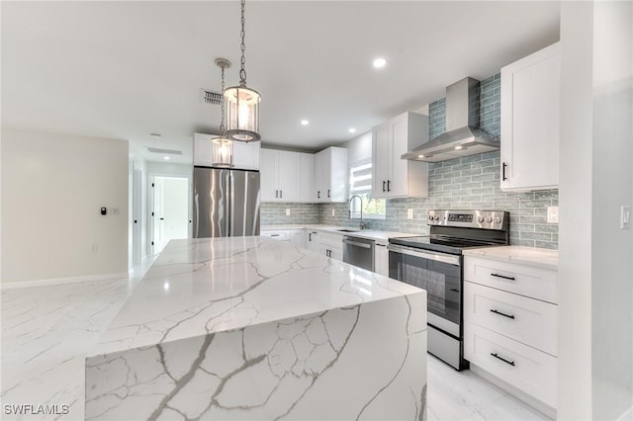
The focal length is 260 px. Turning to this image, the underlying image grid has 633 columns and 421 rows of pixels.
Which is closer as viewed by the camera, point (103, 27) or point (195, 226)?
point (103, 27)

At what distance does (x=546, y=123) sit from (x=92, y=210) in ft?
19.8

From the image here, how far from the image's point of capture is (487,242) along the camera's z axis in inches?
91.3

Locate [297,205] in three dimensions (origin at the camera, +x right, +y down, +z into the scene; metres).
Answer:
(-0.37, -0.11, 5.12)

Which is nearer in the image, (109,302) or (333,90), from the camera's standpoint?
(333,90)

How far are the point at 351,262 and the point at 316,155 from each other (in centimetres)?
232

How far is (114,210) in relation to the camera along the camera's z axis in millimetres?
4645

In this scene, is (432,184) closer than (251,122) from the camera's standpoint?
No

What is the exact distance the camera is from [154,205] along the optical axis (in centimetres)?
693

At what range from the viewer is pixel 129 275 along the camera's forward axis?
4789 mm

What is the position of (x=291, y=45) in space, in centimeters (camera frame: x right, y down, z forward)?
(-19, -121, 195)

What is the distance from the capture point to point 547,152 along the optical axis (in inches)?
71.4

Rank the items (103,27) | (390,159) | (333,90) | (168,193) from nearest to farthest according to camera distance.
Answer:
(103,27), (333,90), (390,159), (168,193)

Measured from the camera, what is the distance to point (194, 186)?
3.69 m

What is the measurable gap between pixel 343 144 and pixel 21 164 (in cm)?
507

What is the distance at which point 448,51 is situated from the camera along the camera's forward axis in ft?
6.62

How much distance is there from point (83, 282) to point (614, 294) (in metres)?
6.21

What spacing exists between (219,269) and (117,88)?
8.36ft

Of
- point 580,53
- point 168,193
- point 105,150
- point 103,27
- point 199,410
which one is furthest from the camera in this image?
point 168,193

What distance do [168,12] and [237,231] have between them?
108 inches

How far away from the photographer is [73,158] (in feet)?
14.3

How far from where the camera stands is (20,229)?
4.09 meters

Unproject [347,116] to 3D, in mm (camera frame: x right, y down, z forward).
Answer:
(395, -1197, 3355)
